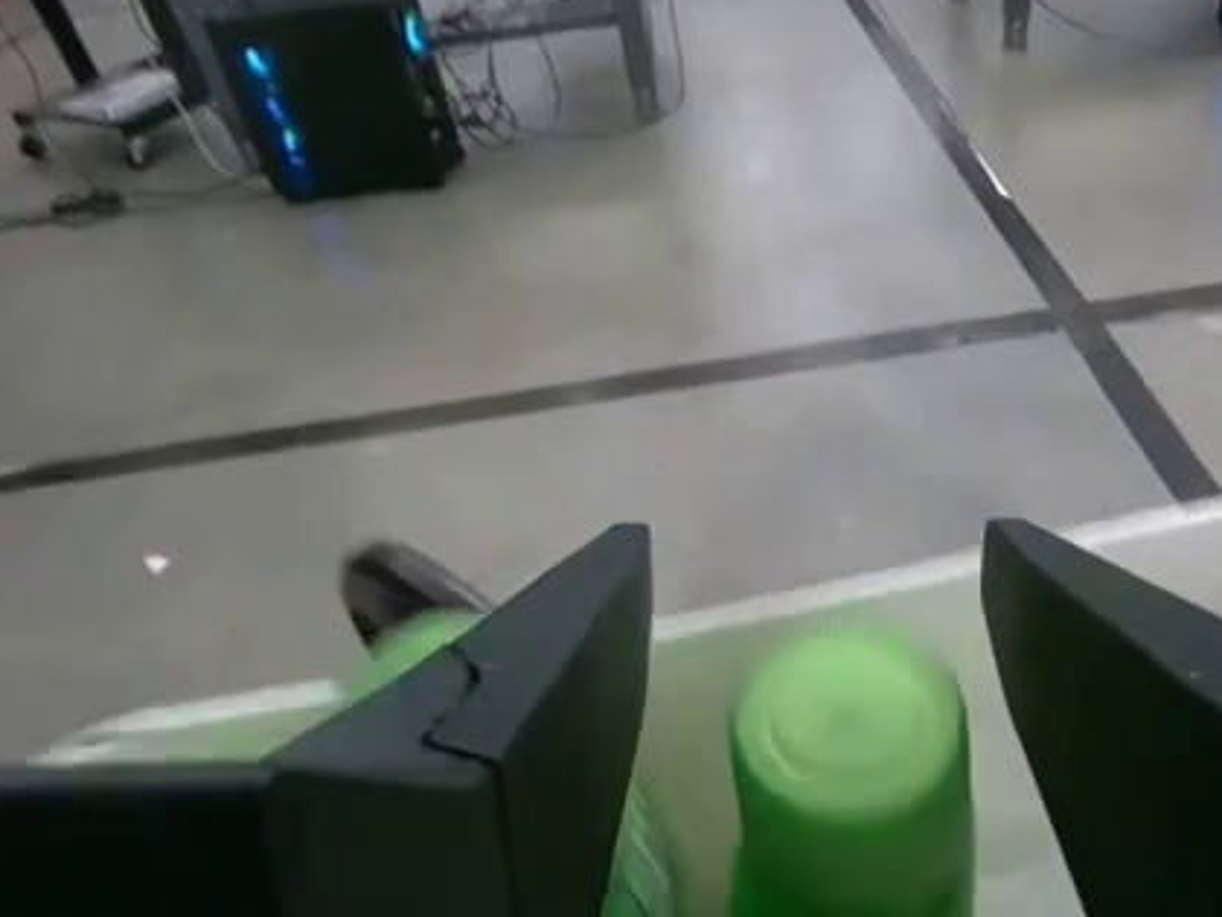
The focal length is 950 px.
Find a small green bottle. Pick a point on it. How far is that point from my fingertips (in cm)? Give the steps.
Where the fingertips would meet: at (833, 553), depth ≈ 10.9 cm
Small green bottle: at (851, 729), depth ≈ 9.5 cm
Ahead = object depth − fingertip depth = 9.5 − 10.9 = -1.4 cm
Right of the fingertips ≈ 0.0 cm
Down from the fingertips ≈ 1.5 cm
Total distance = √(ahead² + right² + down²) = √((-1.4)² + 0.0² + 1.5²) = 2.1 cm
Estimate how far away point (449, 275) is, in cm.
214.5
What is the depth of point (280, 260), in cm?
227.4
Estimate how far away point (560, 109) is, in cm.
279.1
